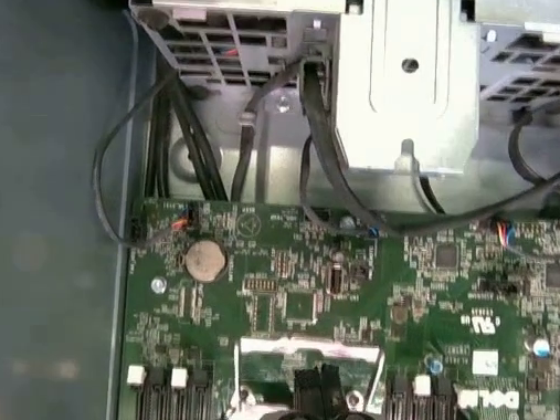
the spot at pixel x=7, y=280 camera range: 14 cm
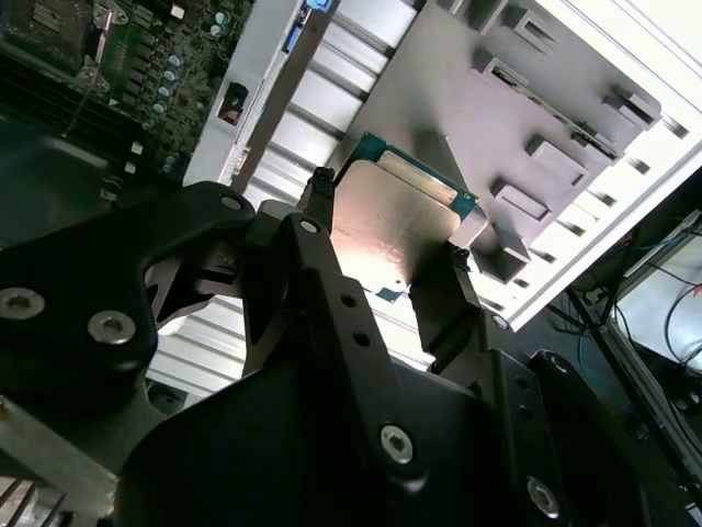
the spot at pixel x=85, y=504 camera range: 6 cm
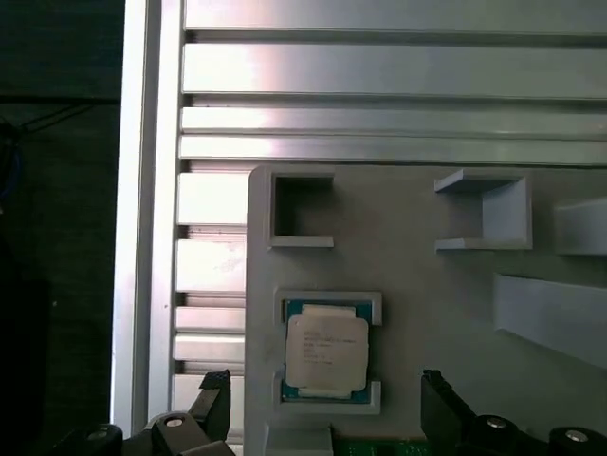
the spot at pixel x=563, y=78 camera range: 22 cm
